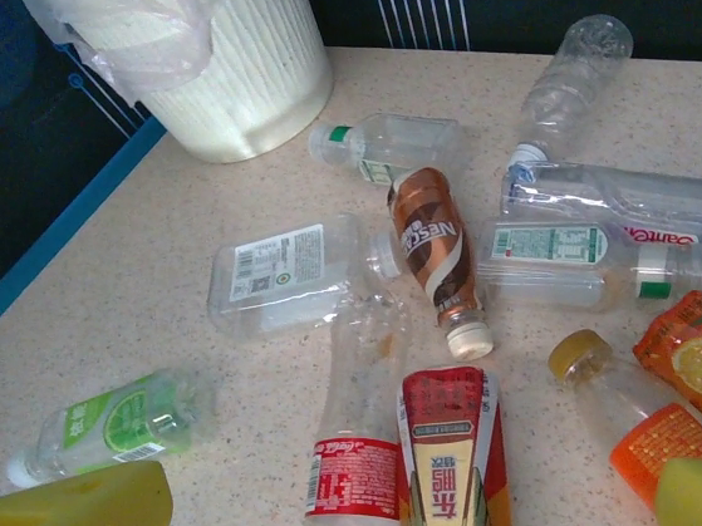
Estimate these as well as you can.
Which side of the frame, left or right, would you cut away to lose the green-labelled bottle at (119, 429) while keeping the brown bottle at (431, 241)?
left
If I crop a thin strip at a time from the left side, which of the red-labelled bottle at (351, 473) or the green-labelled bottle at (119, 429) stays in the picture longer?
the red-labelled bottle
